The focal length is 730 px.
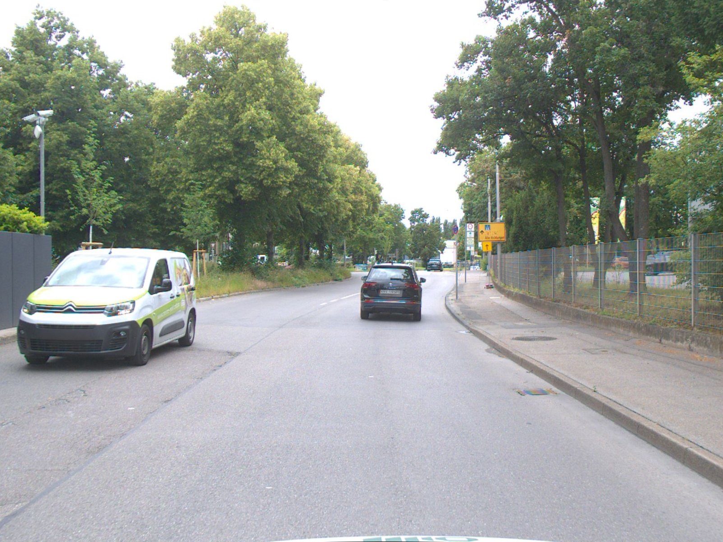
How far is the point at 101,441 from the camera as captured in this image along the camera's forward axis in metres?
6.49

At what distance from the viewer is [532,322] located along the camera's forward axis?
61.0 feet

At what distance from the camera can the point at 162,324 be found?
12.2 meters

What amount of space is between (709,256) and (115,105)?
38.5 meters

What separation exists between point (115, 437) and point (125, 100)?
3801 centimetres

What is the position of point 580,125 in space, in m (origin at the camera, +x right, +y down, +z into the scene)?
(7.01, -4.42, 23.12)

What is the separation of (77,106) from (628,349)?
3491 centimetres

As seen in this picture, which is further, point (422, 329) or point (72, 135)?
point (72, 135)

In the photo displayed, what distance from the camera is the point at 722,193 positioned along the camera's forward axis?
482 inches

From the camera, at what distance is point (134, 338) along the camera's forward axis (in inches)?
446

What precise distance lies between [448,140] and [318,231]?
43.1 m

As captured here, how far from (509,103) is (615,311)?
25.1 feet

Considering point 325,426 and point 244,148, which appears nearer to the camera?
point 325,426

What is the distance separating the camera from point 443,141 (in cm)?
2451

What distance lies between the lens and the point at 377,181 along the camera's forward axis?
7342 centimetres

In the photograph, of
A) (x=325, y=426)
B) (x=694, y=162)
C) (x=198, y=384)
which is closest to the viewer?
(x=325, y=426)

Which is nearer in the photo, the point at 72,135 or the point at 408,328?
the point at 408,328

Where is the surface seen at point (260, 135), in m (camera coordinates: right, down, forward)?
(-5.57, -7.19, 40.64)

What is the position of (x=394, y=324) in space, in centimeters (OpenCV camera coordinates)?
(89, 136, 1960)

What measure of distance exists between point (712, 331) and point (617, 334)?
3.36m

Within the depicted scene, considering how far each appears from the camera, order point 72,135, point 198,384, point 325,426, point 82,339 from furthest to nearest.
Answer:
point 72,135 → point 82,339 → point 198,384 → point 325,426

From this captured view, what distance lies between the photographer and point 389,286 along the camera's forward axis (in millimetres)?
20494

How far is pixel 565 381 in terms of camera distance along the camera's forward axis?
9472 mm
